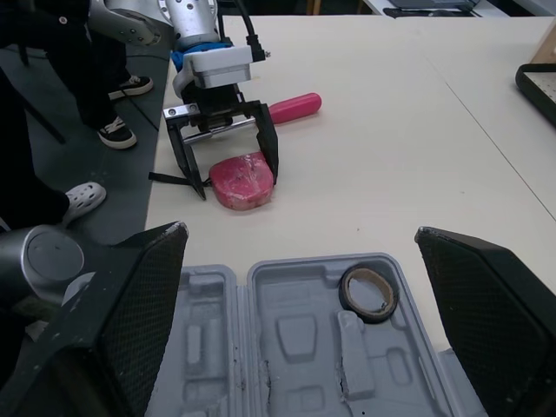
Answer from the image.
<question>Which lies at the greater depth: pixel (310, 310) or pixel (174, 396)?</question>
<answer>Pixel (310, 310).</answer>
<question>quick q: pixel (245, 269) under 66 cm from the cam?</question>
<answer>Yes.</answer>
<question>How far does pixel (211, 241) sit from pixel (214, 45)?</question>
<answer>Roughly 17.7 cm.</answer>
<question>Depth reading at pixel (214, 45)?</question>
<answer>Roughly 30.8 cm.</answer>
<question>62 cm: is pixel (41, 299) farther than that from the camera?</question>
<answer>No.</answer>
